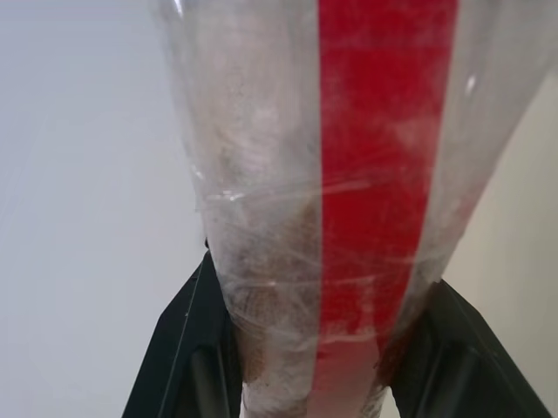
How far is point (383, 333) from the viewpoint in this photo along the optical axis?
63 millimetres

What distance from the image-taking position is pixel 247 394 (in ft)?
0.24

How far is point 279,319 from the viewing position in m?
0.06

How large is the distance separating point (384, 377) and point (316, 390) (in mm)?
15

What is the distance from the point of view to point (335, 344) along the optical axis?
0.06 metres

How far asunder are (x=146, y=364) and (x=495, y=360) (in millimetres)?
62

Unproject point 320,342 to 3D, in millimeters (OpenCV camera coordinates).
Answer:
(7, 24, 61)

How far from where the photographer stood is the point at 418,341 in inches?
2.60

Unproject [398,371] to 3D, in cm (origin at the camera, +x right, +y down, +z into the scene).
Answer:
(2.5, 3.4, 7.1)

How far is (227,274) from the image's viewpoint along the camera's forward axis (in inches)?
2.53

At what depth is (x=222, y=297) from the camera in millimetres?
66

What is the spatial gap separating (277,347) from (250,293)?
0.01m

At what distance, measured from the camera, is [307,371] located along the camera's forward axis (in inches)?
2.54

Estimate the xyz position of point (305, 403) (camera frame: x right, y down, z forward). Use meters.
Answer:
(0.005, 0.039, 0.069)

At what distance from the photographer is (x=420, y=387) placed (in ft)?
0.21

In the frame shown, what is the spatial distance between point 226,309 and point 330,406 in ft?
0.10
